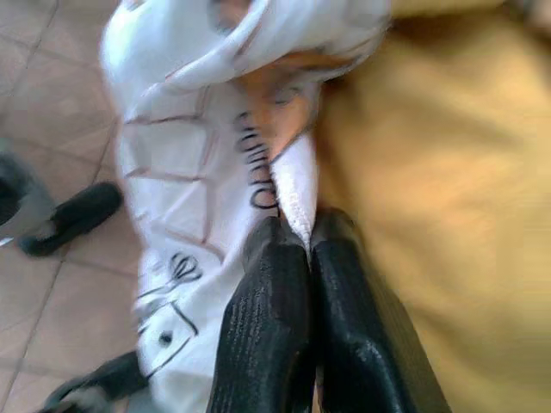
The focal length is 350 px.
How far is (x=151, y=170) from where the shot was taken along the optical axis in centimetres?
12.2

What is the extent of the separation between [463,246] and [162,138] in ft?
0.313

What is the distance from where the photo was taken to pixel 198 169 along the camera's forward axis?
117 millimetres

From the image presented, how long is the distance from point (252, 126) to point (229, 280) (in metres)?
0.048

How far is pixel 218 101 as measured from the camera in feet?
0.347

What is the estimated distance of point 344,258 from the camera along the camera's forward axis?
67mm

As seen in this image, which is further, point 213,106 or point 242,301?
point 213,106

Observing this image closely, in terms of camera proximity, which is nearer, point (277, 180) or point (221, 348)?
point (221, 348)

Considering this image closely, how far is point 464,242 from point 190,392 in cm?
9.7

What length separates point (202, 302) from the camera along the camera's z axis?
4.47 inches

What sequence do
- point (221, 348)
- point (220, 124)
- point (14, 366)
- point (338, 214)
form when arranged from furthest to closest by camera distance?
point (14, 366), point (220, 124), point (338, 214), point (221, 348)

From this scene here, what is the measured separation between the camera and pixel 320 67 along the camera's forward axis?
90 millimetres

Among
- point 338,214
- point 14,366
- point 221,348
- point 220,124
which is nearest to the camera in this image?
point 221,348

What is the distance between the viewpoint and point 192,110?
4.27 inches

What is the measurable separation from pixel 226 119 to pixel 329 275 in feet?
0.211

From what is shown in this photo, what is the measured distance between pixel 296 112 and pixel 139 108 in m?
0.053

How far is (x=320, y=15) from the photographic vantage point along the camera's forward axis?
7.1 cm

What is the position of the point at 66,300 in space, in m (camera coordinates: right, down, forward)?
(-0.383, 0.179, 0.623)

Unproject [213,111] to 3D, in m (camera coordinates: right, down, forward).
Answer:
(-0.020, -0.029, 0.108)

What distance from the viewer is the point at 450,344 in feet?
0.266

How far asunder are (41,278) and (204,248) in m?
0.653

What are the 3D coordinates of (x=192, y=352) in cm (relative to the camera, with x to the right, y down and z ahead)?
(-2.7, 4.9, 11.1)

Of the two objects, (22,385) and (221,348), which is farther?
(22,385)
